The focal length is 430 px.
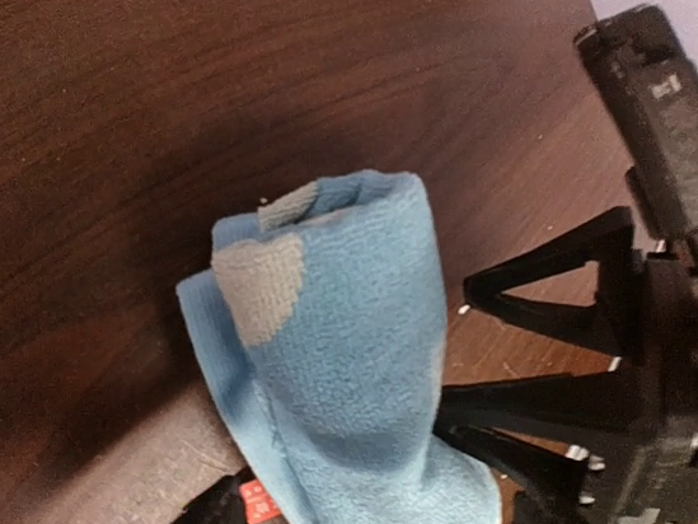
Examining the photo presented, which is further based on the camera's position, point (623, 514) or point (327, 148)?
point (327, 148)

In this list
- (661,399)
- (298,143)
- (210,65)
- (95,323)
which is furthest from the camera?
(298,143)

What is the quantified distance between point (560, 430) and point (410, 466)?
42 millimetres

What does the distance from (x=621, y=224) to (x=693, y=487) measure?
9.7 centimetres

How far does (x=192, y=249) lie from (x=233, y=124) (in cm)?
4.4

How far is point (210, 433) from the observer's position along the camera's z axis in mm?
127

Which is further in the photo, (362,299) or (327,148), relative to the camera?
(327,148)

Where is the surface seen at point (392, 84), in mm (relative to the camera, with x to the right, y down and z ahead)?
(18, -78, 176)

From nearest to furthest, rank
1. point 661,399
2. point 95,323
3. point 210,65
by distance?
point 661,399 < point 95,323 < point 210,65

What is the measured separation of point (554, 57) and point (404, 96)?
0.595ft

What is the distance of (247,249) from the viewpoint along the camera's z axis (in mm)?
94

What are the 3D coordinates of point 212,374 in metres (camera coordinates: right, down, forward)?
(-0.038, 0.031, 0.111)

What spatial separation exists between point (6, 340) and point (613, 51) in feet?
0.53

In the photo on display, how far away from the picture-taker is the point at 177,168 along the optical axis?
4.85 inches

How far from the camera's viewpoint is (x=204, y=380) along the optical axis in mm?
127

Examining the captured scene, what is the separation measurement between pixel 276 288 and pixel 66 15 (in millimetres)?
109

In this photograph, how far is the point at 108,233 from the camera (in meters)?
0.11

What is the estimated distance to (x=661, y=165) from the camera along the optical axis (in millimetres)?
72

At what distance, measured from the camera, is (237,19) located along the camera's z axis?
13.3cm

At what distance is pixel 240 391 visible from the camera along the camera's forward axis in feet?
0.37

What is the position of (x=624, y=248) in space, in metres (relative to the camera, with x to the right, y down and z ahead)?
(0.105, -0.006, 0.140)

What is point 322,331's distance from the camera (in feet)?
0.32

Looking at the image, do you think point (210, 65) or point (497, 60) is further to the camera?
point (497, 60)
